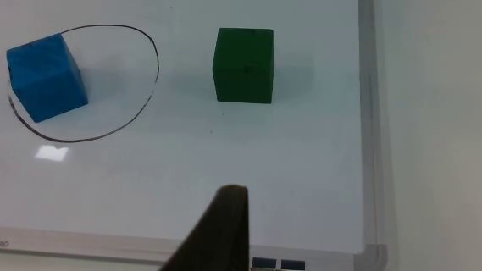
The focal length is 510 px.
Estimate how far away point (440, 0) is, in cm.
54.6
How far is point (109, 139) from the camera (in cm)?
44.8
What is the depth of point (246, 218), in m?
0.10
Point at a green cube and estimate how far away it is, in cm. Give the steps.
Position in the image: (244, 65)
Edge pixels: (242, 102), (244, 28)
Span in the image = √((244 − 242)² + (102 − 28)²) = 74 px
Real span ≈ 6.6 cm
Distance = focal length × real span ÷ span in the image = 510 × 6.6 ÷ 74 = 45.5 cm
